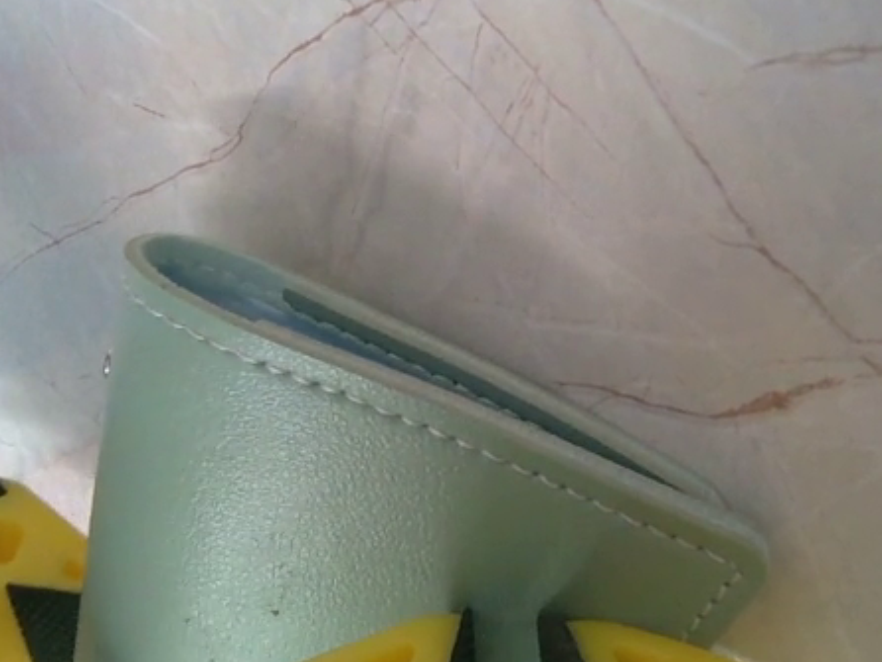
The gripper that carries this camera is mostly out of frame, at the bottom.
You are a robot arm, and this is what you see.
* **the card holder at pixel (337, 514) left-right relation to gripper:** Left
